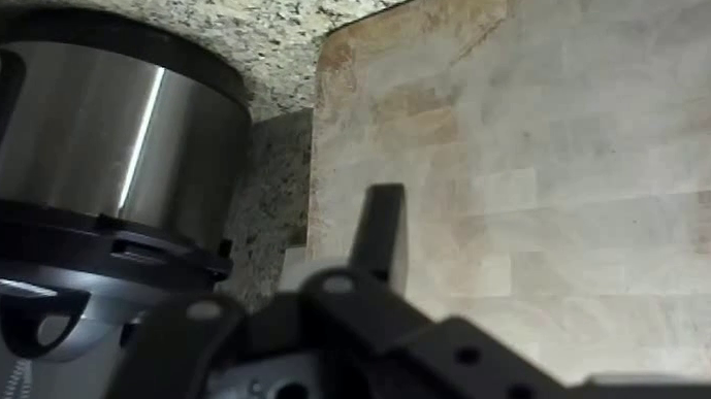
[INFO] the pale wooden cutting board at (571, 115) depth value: 43.1cm.
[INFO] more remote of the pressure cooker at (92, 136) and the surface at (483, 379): The pressure cooker at (92, 136).
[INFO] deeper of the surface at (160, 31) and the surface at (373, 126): The surface at (160, 31).
